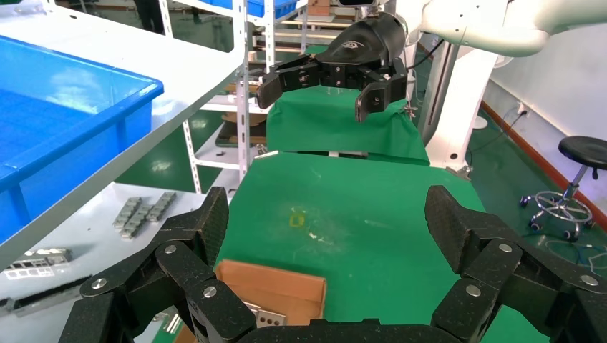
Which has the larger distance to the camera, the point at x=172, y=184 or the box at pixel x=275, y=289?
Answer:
The point at x=172, y=184.
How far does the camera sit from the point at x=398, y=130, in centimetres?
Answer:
~133 centimetres.
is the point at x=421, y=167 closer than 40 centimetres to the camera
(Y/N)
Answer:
N.
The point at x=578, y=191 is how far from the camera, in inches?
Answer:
~83 inches.
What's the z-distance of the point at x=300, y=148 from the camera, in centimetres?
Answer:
~142 centimetres.
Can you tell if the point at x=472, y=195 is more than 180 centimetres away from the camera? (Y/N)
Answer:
N.
